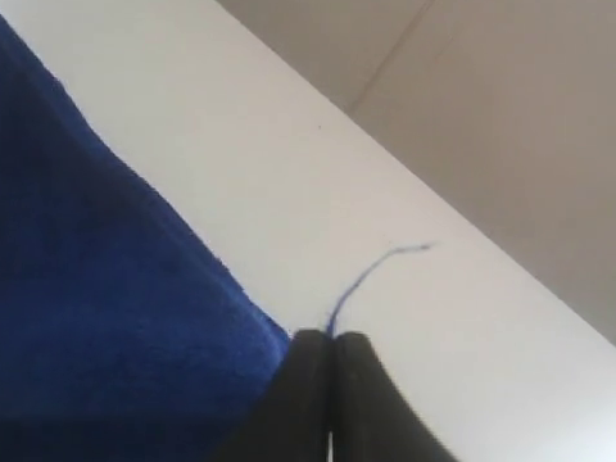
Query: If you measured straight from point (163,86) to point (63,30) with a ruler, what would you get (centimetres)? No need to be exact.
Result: 8
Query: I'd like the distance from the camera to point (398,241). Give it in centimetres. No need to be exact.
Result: 51
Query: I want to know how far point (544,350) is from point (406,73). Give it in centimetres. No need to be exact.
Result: 52
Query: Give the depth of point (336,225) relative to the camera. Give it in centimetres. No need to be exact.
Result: 49
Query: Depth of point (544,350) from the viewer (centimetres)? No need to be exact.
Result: 51
